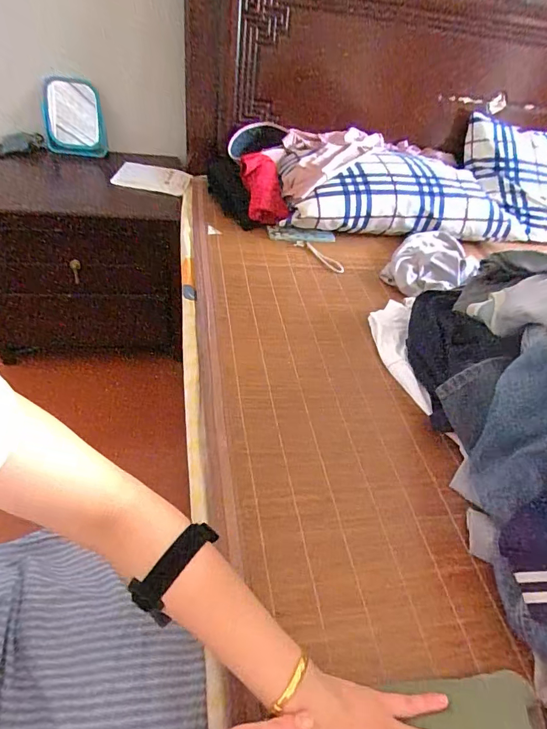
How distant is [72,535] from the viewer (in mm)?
342

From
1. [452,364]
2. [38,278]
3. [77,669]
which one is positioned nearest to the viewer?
[77,669]

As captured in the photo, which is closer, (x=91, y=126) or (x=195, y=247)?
(x=195, y=247)

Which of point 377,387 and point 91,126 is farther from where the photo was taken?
point 91,126

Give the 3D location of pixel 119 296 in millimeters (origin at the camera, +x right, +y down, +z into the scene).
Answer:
(-427, -189, 1165)

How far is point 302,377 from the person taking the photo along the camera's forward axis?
676 mm

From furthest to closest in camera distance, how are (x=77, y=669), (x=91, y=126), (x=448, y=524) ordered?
(x=91, y=126) > (x=448, y=524) > (x=77, y=669)

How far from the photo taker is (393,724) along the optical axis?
0.354m

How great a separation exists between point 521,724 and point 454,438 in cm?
33.1

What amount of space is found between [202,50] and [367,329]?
46.65 inches

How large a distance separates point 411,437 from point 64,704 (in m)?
0.509

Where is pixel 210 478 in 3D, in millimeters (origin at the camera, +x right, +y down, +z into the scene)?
(-81, 145, 534)

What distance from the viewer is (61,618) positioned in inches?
17.01

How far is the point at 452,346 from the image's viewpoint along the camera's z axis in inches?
26.83

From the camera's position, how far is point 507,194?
3.832 ft

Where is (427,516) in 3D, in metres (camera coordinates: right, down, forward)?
(0.197, 0.195, 0.538)

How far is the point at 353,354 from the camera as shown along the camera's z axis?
0.724m

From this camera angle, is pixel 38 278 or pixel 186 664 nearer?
pixel 186 664

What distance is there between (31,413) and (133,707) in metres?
0.281

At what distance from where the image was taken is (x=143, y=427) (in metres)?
1.244

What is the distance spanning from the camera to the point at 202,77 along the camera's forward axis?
1.438 metres

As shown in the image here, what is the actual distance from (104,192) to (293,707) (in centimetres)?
116.9

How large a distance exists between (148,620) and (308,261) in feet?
2.451
